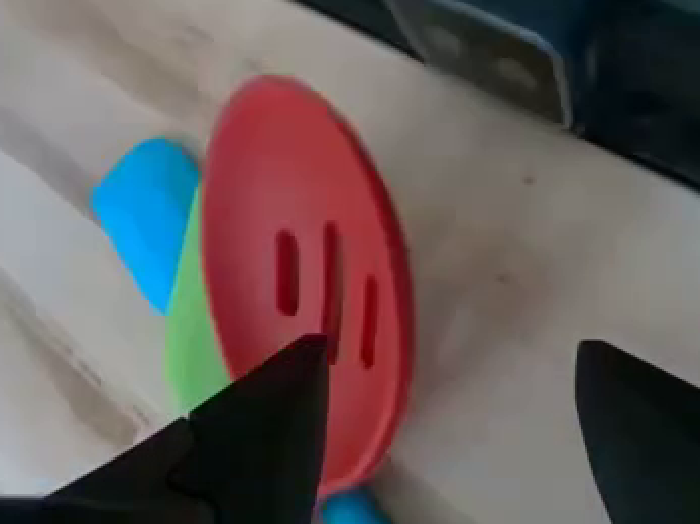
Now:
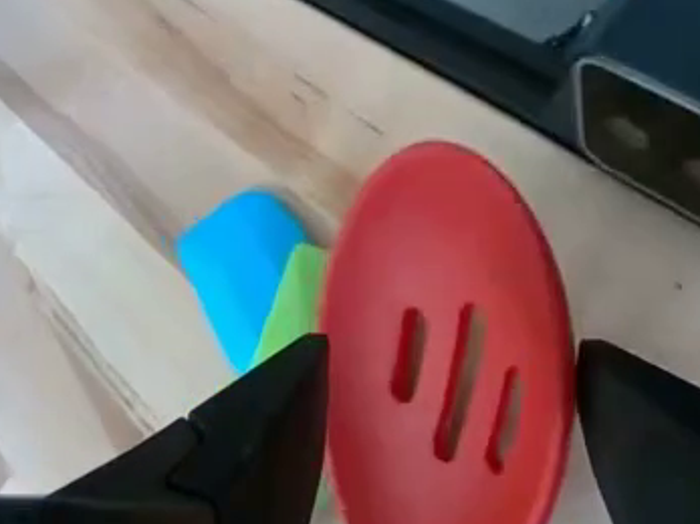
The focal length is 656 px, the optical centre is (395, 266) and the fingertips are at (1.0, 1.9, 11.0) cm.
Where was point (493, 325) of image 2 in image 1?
[350, 239]
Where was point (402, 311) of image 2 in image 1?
[275, 234]
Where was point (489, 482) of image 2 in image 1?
[364, 375]
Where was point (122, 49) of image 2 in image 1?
[19, 15]
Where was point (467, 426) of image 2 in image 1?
[343, 329]
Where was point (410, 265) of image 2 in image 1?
[273, 193]
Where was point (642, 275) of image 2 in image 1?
[496, 174]
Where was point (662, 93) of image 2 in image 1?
[443, 3]
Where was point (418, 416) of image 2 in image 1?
[304, 325]
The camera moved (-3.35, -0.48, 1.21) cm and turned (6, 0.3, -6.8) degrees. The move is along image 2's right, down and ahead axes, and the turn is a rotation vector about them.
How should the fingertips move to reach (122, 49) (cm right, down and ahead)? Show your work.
Same point in image 1: (19, 15)
Lens distortion: small
Without the rotation = (19, 15) rotated by (-6, -0.3, 6.8) degrees = (56, 49)
Shift in x = 56 - 122 = -66 px
Pixels from centre = 56 - 395 = -339 px
Depth = (focal length * move right - pixels from centre * move ahead) / shift = (656 * (-3.35) - (-339) * 1.21) / (-66) = (-2197.6 - (-410.19)) / (-66) = -1787.41 / (-66) = 27.1 cm
Right of the camera ≈ -11.4 cm
Down from the camera ≈ -9.1 cm
From the fingertips = (right, down, depth) - fingertips = (-11.4, -9.1, 27.1) - (1.0, 1.9, 11.0) = (-12.4, -11.0, 16.1) cm
Between the fingers? no
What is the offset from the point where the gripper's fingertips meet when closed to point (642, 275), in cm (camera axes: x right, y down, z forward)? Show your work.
Same point in image 1: (496, 174)
Lens distortion: small
Without the rotation = (496, 174) rotated by (-6, -0.3, 6.8) degrees = (498, 255)
Shift in x = 498 - 642 = -144 px
Pixels from centre = 498 - 395 = 103 px
Depth = (focal length * move right - pixels from centre * move ahead) / shift = (656 * (-3.35) - 103 * 1.21) / (-144) = (-2197.6 - 124.63) / (-144) = -2322.23 / (-144) = 16.1 cm
Right of the camera = (x - centre x) * depth / focal length = (642 - 395) * 16.1 / 656 = 6.1 cm
Down from the camera = (y - centre y) * depth / focal length = (275 - 266) * 16.1 / 656 = 0.2 cm
From the fingertips = (right, down, depth) - fingertips = (6.1, 0.2, 16.1) - (1.0, 1.9, 11.0) = (5.1, -1.7, 5.1) cm
Between the fingers? no
